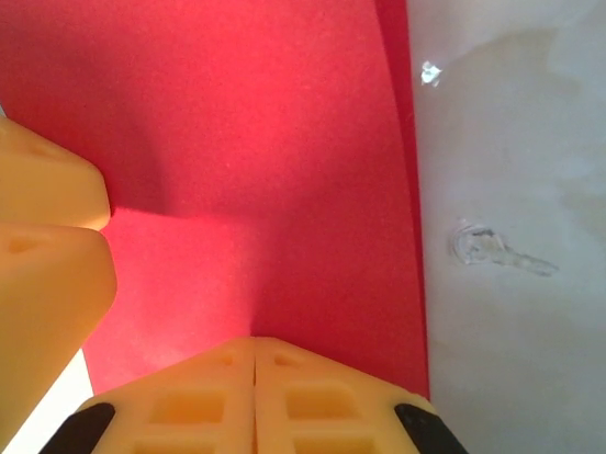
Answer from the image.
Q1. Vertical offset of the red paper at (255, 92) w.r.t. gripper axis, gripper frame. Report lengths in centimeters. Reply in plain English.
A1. Nudge it 5.6 cm up.

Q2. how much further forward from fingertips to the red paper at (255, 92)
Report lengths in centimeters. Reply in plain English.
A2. 0.6 cm along the approach axis.

